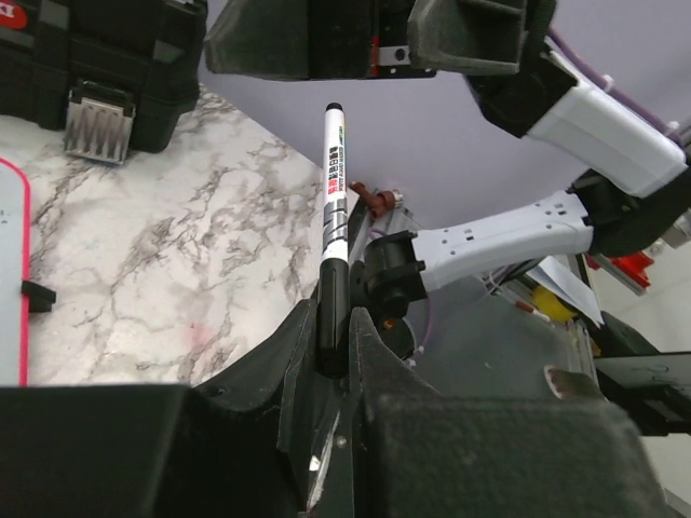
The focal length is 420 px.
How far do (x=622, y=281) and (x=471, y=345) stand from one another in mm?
863

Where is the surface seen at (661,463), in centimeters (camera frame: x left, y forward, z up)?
(-157.8, 211.0, -100.5)

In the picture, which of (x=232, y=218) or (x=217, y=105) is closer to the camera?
(x=232, y=218)

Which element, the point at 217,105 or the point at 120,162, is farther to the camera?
the point at 217,105

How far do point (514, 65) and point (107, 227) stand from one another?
18.27 inches

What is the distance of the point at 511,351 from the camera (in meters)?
0.769

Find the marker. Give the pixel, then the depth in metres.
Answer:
[335,195], 0.174 metres

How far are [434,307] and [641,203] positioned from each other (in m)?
0.368

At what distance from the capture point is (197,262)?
0.523 meters

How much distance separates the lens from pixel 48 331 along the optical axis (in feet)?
1.285

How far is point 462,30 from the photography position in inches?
6.48

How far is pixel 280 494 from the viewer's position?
0.243ft

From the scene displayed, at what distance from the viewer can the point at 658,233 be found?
17.24 inches

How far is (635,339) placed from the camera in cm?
101.5

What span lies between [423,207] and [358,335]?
740 mm

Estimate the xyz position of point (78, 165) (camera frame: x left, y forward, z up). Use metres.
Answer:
(0.329, 0.510, 0.120)

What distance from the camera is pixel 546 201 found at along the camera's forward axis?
484 mm

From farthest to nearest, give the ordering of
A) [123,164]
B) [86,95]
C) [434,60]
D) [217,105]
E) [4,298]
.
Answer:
[217,105] > [123,164] > [86,95] > [4,298] > [434,60]
